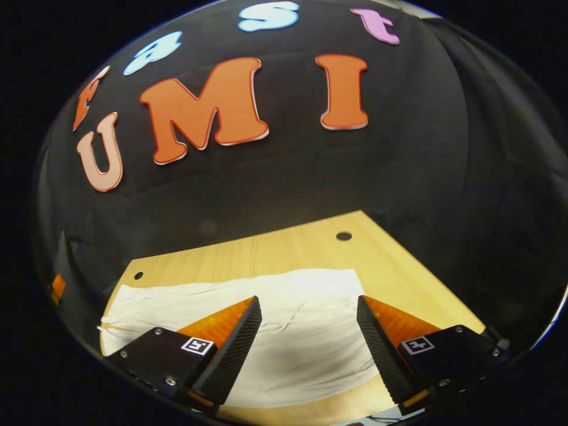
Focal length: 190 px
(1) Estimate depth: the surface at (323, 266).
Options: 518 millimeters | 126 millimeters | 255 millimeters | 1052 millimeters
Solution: 518 millimeters
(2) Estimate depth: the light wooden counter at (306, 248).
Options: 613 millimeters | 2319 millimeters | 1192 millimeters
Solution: 613 millimeters
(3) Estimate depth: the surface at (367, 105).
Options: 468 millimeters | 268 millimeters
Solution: 468 millimeters
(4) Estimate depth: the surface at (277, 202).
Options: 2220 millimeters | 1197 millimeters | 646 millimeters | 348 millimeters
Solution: 646 millimeters
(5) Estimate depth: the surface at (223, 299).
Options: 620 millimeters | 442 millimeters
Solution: 442 millimeters
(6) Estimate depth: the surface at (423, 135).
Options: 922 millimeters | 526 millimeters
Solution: 526 millimeters
